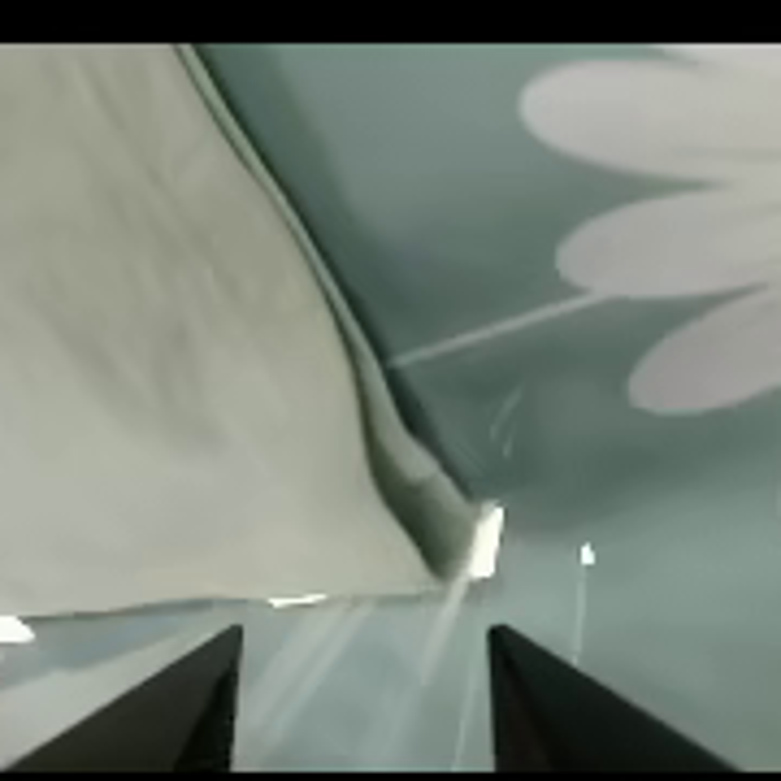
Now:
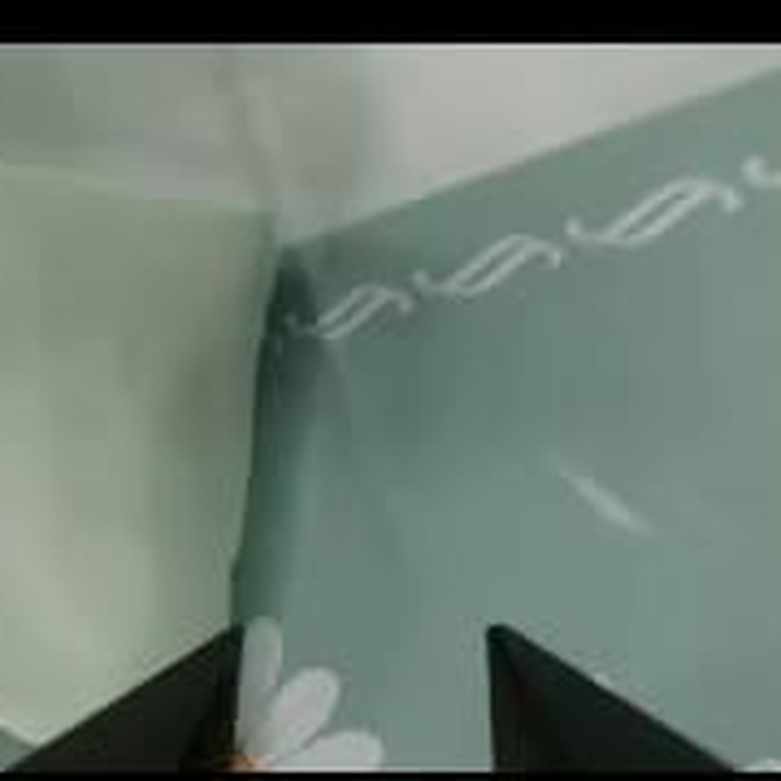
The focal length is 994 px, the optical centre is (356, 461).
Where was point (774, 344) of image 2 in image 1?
out of view
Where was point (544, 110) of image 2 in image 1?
out of view
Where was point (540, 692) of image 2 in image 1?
on the gripper
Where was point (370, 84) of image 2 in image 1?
out of view
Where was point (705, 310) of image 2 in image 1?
out of view
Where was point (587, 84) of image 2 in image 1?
out of view
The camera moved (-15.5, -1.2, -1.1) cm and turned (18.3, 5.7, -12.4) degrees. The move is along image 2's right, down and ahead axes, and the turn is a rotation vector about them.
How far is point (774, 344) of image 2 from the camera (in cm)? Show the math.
Match in image 1: out of view, so can't triangulate
Depth: about 19.2 cm
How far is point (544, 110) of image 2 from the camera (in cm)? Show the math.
Match in image 1: out of view, so can't triangulate
Depth: about 20.6 cm
